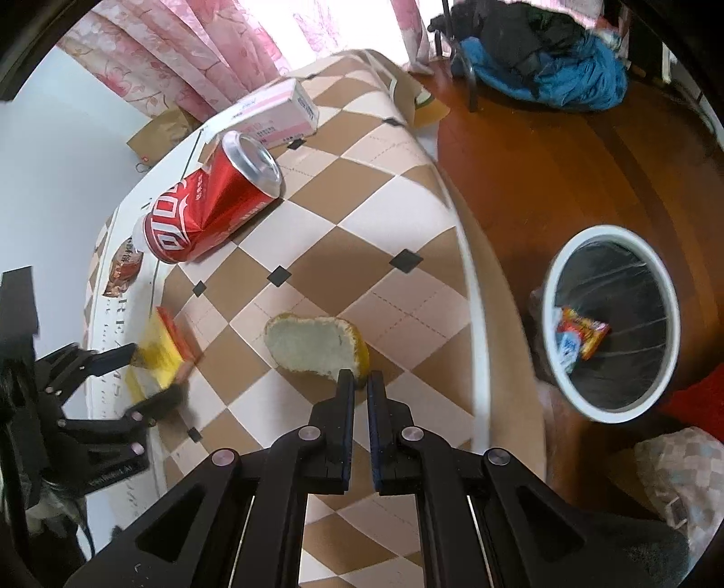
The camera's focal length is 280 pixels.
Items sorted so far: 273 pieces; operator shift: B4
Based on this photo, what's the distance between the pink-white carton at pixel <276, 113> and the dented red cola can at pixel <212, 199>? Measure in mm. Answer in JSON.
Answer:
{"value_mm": 85}
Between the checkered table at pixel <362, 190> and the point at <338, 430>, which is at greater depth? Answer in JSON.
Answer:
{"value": "checkered table at pixel <362, 190>"}
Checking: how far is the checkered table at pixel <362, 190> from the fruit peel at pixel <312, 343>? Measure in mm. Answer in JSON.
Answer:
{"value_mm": 101}
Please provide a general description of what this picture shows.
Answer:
The picture shows a gripper reaching over a table with a brown and white diamond pattern, on which lie a crushed red can, a carton and other litter, with a second gripper at the left and a bin on the wooden floor at the right.
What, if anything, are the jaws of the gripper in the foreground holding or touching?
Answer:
The tips of the jaws are at the edge of a pale piece of peel with a yellowish rim.
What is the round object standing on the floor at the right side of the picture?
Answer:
It is a waste bin with a pale rim and a liner inside.
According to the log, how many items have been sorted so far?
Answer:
273 pieces
